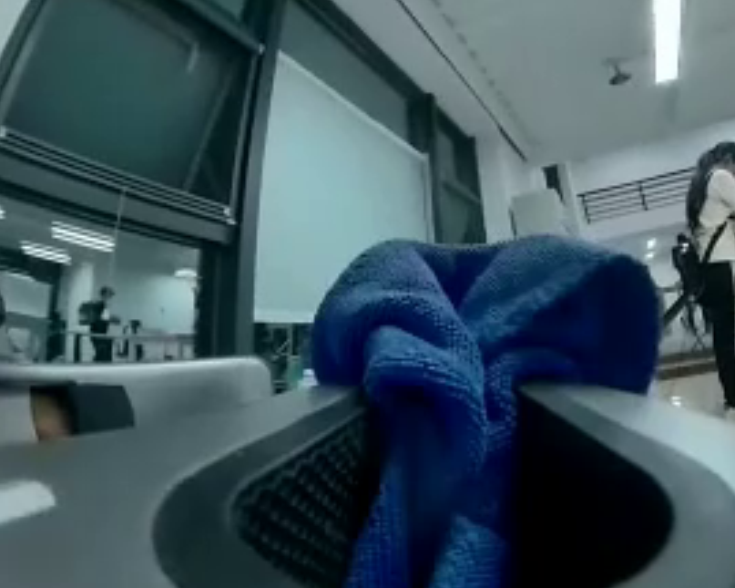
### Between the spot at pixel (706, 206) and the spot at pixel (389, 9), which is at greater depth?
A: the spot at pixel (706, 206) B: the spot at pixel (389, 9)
B: the spot at pixel (389, 9)

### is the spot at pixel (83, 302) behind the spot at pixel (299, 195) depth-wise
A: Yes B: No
B: No

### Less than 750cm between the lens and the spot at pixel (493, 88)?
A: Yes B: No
A: Yes

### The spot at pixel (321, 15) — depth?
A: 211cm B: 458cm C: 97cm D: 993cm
A: 211cm

